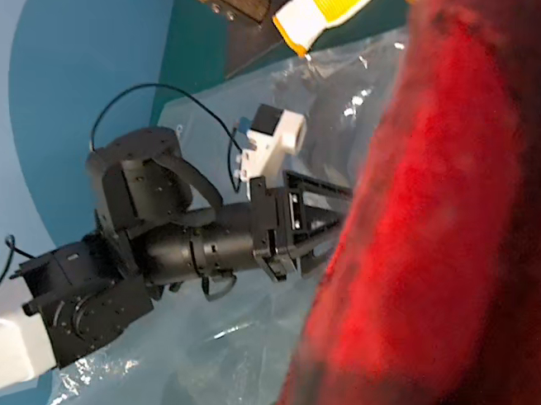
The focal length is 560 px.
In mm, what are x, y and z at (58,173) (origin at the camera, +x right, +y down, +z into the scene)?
(-315, -47, 911)

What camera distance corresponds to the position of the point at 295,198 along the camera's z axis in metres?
0.462

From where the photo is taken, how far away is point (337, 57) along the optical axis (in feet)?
1.959

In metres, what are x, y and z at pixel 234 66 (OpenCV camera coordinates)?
(-0.043, -0.179, 0.770)

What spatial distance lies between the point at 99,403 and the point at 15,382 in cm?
29.4

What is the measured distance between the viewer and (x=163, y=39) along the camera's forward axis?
99.5 cm

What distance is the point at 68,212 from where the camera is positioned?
0.927 metres

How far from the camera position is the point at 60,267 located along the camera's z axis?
45.8 centimetres

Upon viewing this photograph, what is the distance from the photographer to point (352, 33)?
595 mm

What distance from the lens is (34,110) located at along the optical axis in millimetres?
882

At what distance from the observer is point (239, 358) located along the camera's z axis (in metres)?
0.626

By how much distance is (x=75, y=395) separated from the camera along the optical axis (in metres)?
0.755

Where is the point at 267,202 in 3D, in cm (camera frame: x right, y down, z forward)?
(0.2, -0.2, 46.3)
